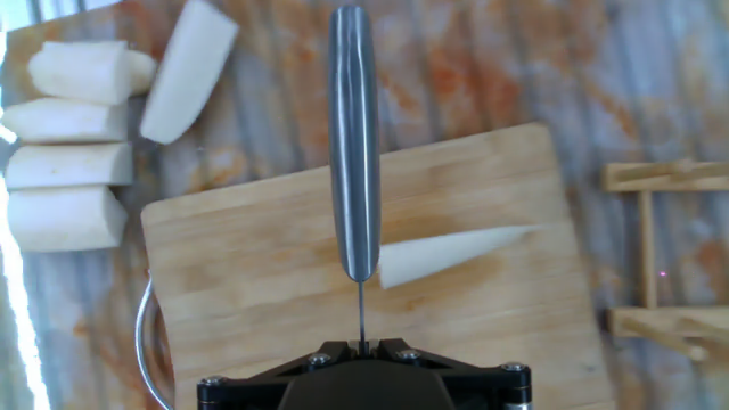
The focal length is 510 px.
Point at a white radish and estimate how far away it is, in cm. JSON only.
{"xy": [203, 35], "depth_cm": 40.8}
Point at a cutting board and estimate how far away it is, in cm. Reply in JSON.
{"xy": [256, 290], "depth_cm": 41.2}
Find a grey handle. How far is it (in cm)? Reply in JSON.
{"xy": [353, 87], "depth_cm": 15.8}
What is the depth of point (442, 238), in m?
0.39
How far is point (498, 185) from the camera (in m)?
0.41
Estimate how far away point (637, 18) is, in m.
0.42
